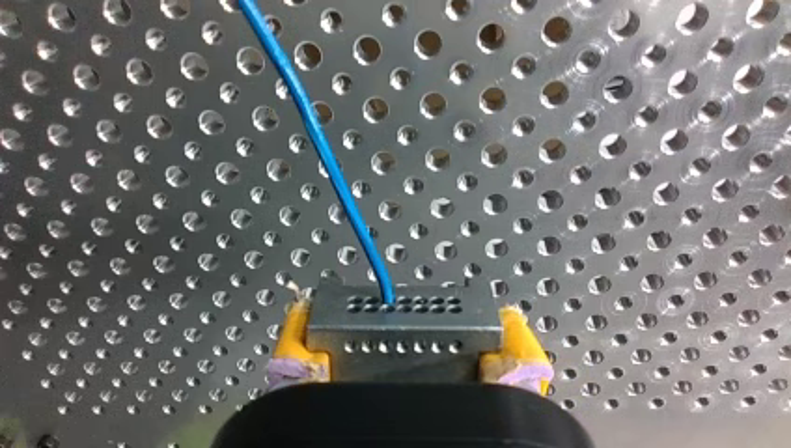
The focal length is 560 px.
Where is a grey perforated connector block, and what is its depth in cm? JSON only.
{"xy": [411, 340], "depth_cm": 11.6}
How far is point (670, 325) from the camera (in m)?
0.233
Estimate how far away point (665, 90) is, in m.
0.181
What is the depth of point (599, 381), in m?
0.253
